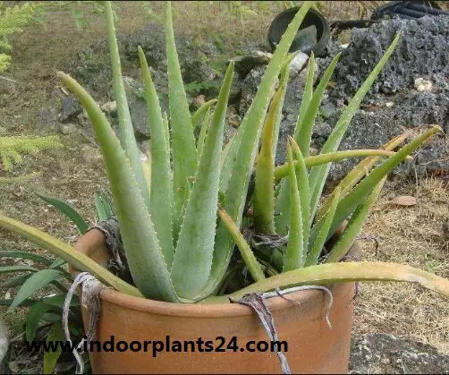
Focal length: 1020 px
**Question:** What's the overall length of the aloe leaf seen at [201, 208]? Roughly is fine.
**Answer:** 0.3 meters

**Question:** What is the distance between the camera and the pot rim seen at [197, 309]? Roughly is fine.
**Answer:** 1.2 meters

